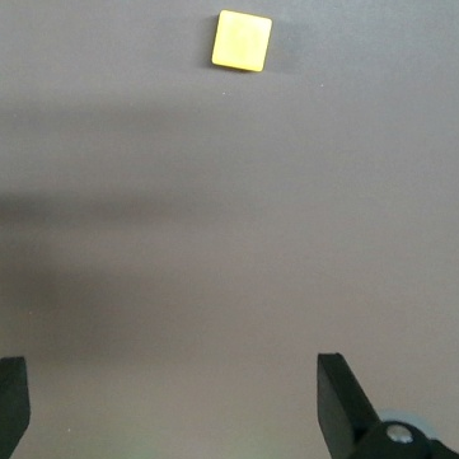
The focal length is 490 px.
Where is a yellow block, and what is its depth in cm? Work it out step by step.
Position in the image: (243, 41)
Edges: (235, 69), (246, 13)
Size in the image = sqrt((246 - 235)**2 + (69 - 13)**2) = 57 px
Physical size ~ 5.3 cm
Depth = focal length * physical size / size in the image = 490 * 5.3 / 57 = 45.6 cm
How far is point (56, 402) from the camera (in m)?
0.639
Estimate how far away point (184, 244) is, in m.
0.575
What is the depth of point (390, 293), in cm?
58.4
